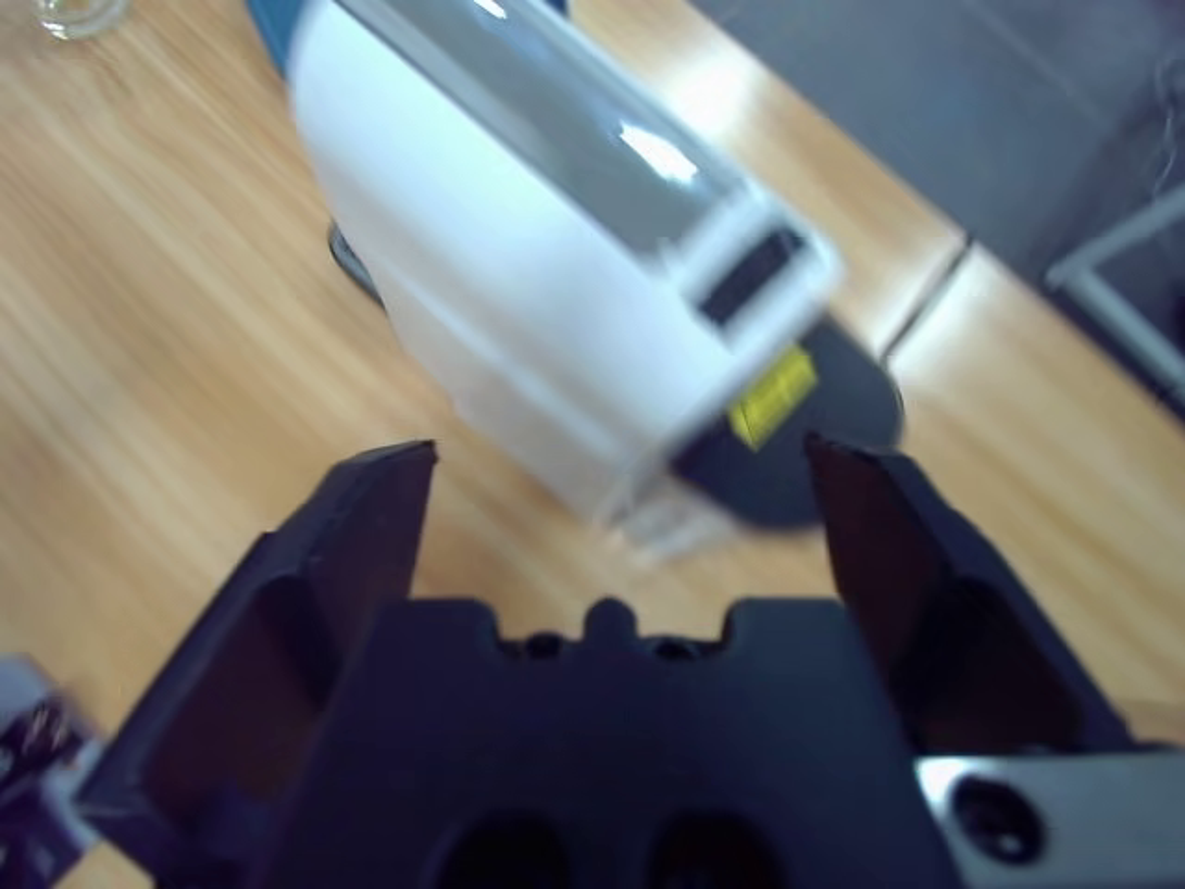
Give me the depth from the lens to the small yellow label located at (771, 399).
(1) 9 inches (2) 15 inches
1

